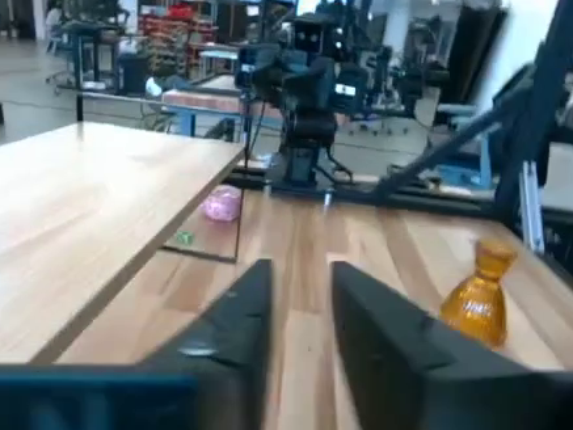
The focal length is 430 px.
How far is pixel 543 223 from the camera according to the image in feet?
2.56

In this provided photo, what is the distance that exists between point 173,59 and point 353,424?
3687 mm

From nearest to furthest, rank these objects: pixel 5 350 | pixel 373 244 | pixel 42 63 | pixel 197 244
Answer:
pixel 5 350 → pixel 197 244 → pixel 373 244 → pixel 42 63

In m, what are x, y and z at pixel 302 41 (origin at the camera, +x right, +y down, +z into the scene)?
(0.021, -0.240, 0.585)

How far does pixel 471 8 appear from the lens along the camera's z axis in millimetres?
3202

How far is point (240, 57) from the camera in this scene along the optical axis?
604mm

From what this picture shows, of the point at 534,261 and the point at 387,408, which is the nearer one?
the point at 387,408

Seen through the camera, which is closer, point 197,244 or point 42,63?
point 197,244

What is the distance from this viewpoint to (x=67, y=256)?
0.729ft

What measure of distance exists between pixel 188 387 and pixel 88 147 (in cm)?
40.9

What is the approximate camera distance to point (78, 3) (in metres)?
3.42

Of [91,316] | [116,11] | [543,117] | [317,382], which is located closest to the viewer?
[91,316]

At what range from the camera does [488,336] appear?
44.6 centimetres

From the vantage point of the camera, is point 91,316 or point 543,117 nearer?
point 91,316

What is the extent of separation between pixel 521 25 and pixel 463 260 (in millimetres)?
3180

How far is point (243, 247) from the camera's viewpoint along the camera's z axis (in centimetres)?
57.6

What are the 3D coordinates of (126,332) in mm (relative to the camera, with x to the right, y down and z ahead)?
(-150, 109, 388)

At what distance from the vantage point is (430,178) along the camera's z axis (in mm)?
894

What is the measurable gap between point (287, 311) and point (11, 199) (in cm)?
28.1

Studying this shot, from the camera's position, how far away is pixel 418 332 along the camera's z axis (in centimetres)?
7.0

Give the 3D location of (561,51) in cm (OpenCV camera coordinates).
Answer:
(41.9, -25.0, 66.4)

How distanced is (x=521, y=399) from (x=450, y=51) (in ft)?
12.25

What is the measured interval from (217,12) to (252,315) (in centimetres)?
376.5
